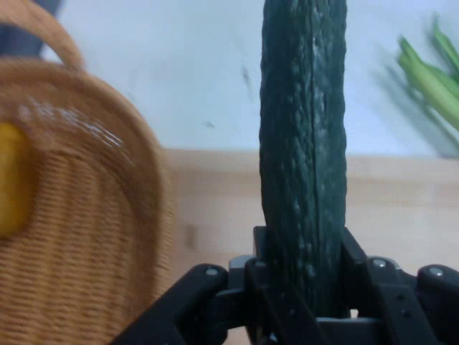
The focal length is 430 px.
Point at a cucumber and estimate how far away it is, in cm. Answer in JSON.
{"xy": [302, 97], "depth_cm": 14.2}
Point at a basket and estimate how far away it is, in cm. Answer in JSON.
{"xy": [87, 266], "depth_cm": 34.1}
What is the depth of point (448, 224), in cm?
35.2
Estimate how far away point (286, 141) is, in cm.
14.4
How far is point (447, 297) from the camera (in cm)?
12.8
